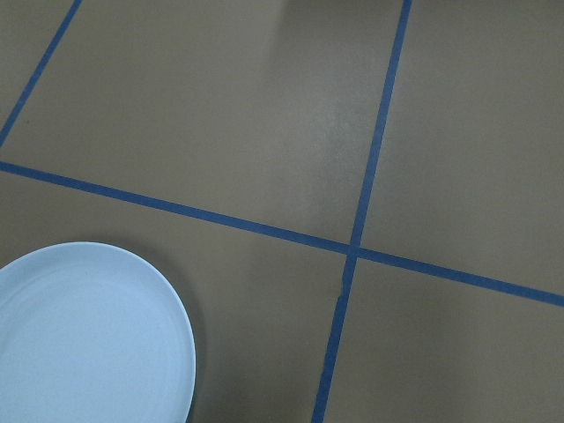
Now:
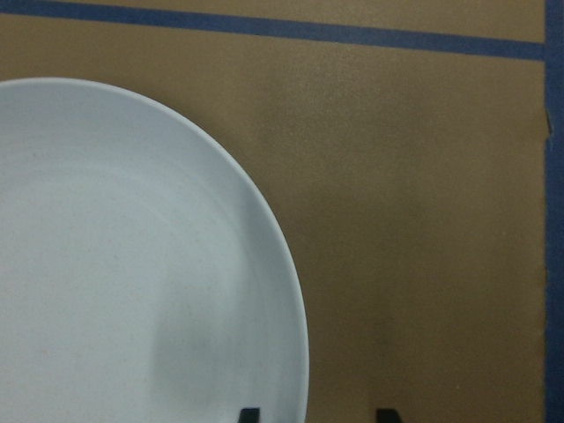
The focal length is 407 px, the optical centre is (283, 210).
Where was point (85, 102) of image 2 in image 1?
[114, 254]
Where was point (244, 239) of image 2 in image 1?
[178, 330]
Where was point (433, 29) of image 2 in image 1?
[294, 229]
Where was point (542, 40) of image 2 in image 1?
[348, 243]
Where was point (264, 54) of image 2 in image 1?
[208, 232]
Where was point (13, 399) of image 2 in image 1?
[58, 395]
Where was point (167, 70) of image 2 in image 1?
[158, 234]
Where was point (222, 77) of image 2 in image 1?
[185, 242]
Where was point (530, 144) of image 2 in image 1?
[330, 298]
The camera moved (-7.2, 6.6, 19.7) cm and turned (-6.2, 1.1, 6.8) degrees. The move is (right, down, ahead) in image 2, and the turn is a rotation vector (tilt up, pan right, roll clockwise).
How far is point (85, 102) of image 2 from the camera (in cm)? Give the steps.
Same point in image 1: (114, 254)
Lens distortion: small
Corrected for the turn = (114, 254) rotated by (6.2, -1.1, -6.8) degrees = (110, 230)
Parallax in y = 230 − 102 = 128 px
Pixels from centre = 230 − 210 = 20 px
Depth = (focal length × move down − pixels from centre × move ahead) / parallax = (407 × 6.6 − 20 × 19.7) / 128 = (2686.2 − 394) / 128 = 2292.2 / 128 = 17.9 cm
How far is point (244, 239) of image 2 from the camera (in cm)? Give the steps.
Same point in image 1: (178, 330)
Lens distortion: small
Corrected for the turn = (178, 330) rotated by (6.2, -1.1, -6.8) degrees = (185, 296)
Parallax in x = 185 − 244 = -59 px
Pixels from centre = 185 − 283 = -98 px
Depth = (focal length × move right − pixels from centre × move ahead) / parallax = (407 × (-7.2) − (-98) × 19.7) / (-59) = (-2930.4 − (-1930.6)) / (-59) = -999.8 / (-59) = 16.9 cm
